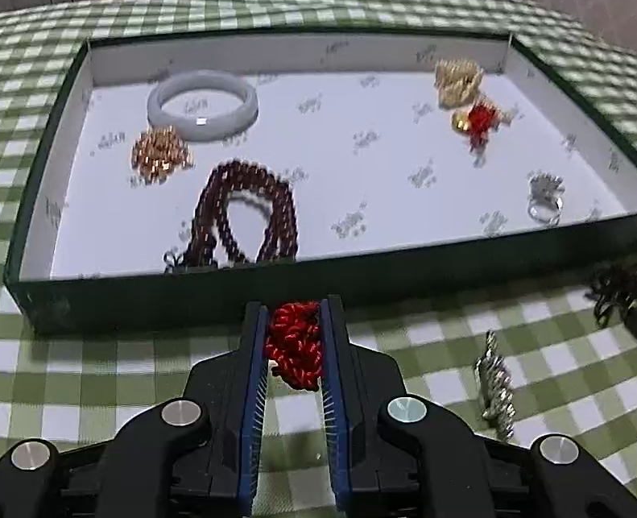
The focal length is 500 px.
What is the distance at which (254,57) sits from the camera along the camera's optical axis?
32.4 cm

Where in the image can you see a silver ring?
(545, 196)

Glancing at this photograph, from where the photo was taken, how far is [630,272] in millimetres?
221

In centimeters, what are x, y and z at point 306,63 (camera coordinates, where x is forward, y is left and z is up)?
(33.6, 0.8, 14.0)

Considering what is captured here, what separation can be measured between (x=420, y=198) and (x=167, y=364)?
0.154 metres

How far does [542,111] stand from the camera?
0.338m

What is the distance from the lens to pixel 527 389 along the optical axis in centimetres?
18.8

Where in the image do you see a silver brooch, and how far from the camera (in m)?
(495, 383), 0.181 m

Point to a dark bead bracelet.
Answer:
(244, 209)

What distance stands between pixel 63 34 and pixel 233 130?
234mm

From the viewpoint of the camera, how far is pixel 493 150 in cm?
29.7

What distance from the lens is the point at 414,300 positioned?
21.5 centimetres

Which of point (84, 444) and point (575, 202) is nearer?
point (84, 444)

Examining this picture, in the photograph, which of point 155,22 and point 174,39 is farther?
point 155,22

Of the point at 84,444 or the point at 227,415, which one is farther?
the point at 84,444

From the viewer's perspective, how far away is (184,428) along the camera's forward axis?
0.078 m

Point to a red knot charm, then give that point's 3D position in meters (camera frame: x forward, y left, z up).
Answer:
(481, 120), at (0.299, -0.107, 0.087)

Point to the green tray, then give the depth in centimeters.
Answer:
(207, 294), 17.8 centimeters

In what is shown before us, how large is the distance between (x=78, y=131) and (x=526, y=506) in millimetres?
288

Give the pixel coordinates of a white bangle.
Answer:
[203, 105]

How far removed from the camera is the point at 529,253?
20.8cm

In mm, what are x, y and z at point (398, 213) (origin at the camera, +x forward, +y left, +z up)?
(250, -41, 23)

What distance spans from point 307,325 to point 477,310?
0.112 meters
